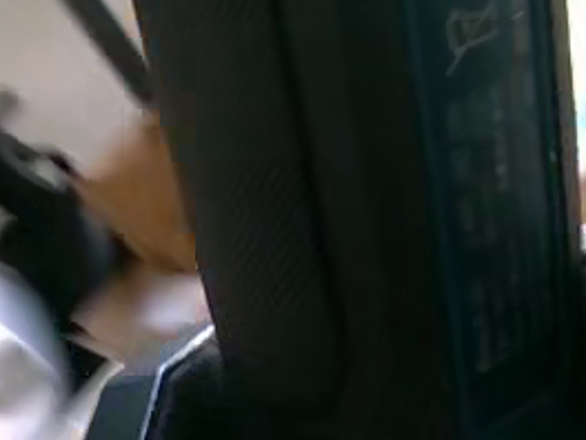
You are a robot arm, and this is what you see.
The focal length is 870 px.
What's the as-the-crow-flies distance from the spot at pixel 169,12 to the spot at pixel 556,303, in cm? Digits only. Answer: 3.8
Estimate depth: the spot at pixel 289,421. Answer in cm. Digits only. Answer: 7.1
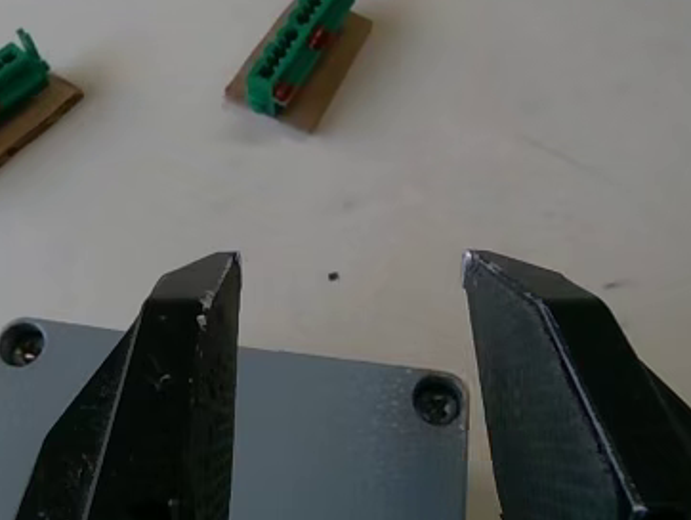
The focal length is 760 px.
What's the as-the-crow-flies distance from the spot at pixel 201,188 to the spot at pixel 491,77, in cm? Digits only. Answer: 8.7
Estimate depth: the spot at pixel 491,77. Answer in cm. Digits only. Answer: 21.2
